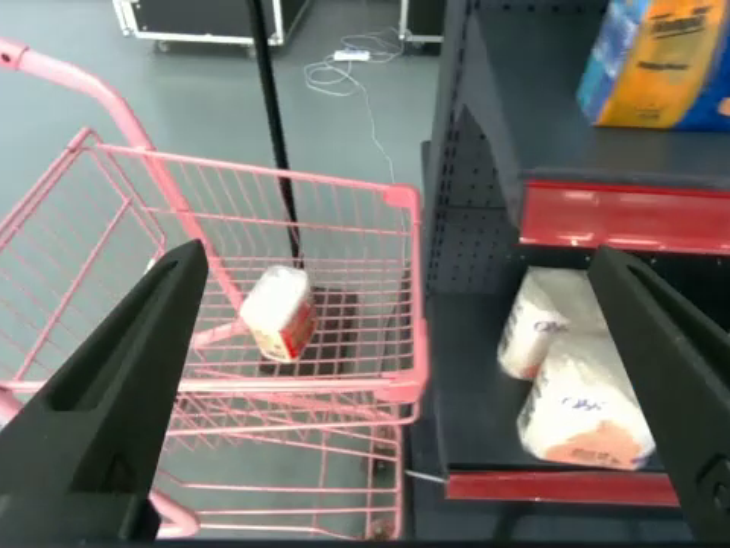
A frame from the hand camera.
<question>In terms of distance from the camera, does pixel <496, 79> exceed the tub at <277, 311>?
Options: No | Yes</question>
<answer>No</answer>
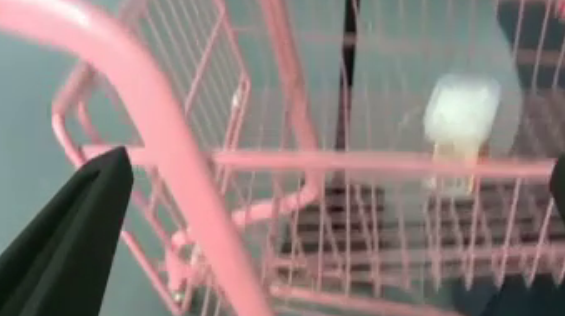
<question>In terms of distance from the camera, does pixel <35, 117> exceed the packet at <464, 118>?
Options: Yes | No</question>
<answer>Yes</answer>
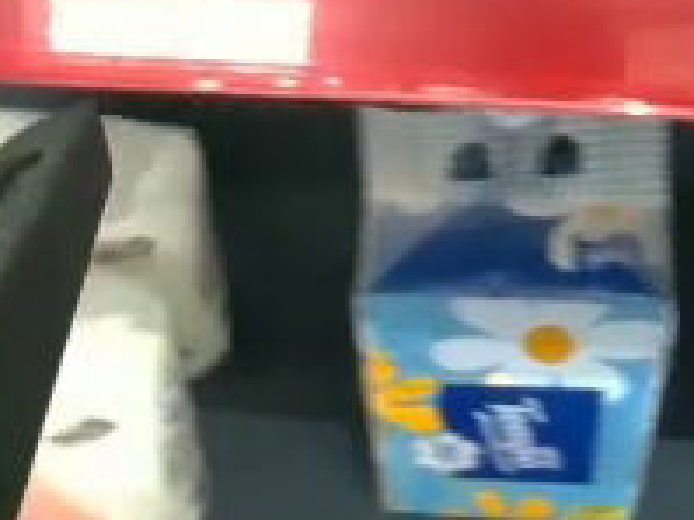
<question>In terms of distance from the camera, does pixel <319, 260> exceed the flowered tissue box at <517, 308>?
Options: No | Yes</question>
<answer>Yes</answer>
